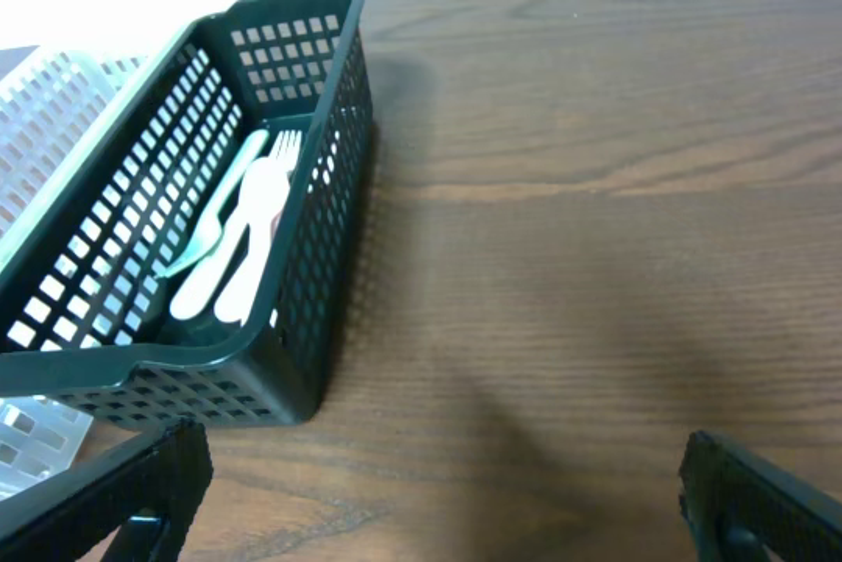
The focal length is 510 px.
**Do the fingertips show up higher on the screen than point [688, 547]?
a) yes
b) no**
a) yes

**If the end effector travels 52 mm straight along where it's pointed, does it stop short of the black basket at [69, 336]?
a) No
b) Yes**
b) Yes

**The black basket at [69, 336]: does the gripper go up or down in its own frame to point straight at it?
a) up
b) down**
b) down

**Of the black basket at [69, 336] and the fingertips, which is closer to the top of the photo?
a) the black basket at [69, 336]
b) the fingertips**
a) the black basket at [69, 336]

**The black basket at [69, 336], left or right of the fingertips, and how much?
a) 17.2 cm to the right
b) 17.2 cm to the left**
b) 17.2 cm to the left

